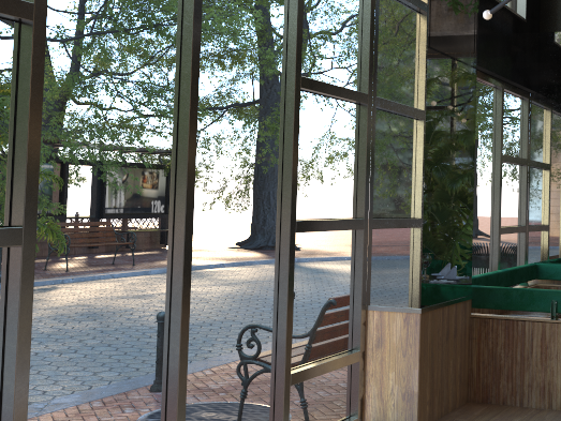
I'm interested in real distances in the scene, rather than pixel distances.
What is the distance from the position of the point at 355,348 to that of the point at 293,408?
79 centimetres

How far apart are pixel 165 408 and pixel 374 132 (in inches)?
96.5

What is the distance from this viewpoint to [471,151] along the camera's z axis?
6.88m

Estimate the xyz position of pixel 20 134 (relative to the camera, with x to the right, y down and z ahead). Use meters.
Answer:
(-0.92, -0.28, 3.69)

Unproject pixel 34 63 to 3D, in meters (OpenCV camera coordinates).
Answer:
(-0.88, -0.54, 3.68)

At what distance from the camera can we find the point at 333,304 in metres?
5.98

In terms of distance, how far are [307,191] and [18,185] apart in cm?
223

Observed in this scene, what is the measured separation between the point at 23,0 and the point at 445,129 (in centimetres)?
343

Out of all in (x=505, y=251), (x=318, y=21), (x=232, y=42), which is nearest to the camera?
(x=232, y=42)

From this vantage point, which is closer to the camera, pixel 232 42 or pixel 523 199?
pixel 232 42

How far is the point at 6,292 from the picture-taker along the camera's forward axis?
3711 millimetres

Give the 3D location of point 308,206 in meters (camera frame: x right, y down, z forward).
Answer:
(0.17, -0.03, 5.66)

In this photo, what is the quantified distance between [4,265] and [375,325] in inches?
120

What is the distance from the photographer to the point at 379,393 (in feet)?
20.4

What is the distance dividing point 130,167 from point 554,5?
6.62 meters

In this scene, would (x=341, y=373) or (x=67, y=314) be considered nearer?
(x=67, y=314)

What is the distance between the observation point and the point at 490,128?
8.71 meters

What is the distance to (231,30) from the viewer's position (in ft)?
16.0

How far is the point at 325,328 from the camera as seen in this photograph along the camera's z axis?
19.4 feet

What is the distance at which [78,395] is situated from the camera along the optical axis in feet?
13.3

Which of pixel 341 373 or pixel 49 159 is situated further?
pixel 341 373

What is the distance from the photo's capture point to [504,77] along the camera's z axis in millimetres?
8572

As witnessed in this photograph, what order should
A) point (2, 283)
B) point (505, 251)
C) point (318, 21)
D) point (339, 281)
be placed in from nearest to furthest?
point (2, 283)
point (318, 21)
point (339, 281)
point (505, 251)
